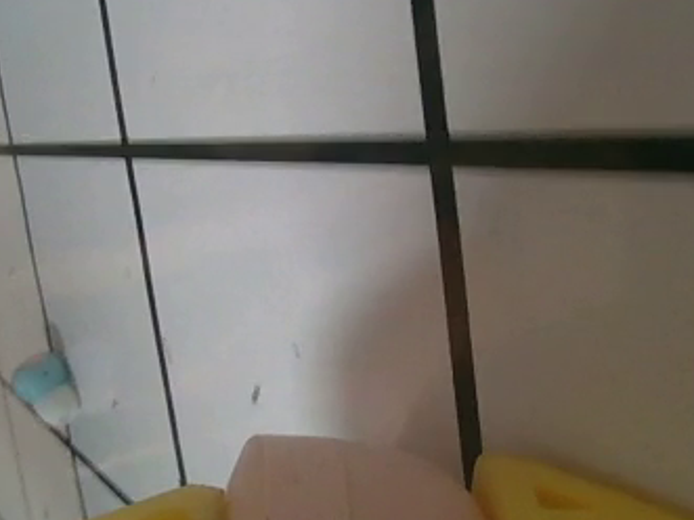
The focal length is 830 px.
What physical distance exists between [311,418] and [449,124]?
2.42 inches

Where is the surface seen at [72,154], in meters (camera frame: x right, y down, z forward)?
(-0.070, -0.027, 0.208)

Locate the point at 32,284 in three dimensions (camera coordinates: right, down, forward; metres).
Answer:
(-0.105, 0.008, 0.275)

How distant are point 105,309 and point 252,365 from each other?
0.079 meters

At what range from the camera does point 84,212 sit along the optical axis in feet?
0.691

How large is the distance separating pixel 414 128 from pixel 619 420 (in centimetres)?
4.0

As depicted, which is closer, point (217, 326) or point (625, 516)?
point (625, 516)

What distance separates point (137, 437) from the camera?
8.46 inches

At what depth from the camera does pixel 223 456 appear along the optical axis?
0.559ft

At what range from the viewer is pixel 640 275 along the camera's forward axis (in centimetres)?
7.7

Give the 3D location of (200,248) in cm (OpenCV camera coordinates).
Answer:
(-2.8, -0.2, 15.6)

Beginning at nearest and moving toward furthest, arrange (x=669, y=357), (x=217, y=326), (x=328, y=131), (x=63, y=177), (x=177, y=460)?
1. (x=669, y=357)
2. (x=328, y=131)
3. (x=217, y=326)
4. (x=177, y=460)
5. (x=63, y=177)

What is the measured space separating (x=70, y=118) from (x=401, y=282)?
129mm

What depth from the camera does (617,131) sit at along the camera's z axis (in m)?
0.075

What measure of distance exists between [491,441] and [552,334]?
0.019 meters

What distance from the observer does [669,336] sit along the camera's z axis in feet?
0.249

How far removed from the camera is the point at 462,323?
9.9 cm

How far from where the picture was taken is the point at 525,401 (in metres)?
0.093

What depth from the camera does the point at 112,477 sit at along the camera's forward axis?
24.4 cm

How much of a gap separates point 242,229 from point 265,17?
0.123 feet

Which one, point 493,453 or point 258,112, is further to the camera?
point 258,112

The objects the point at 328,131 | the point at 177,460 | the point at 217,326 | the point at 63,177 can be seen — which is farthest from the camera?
the point at 63,177

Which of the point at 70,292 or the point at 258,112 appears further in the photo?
the point at 70,292
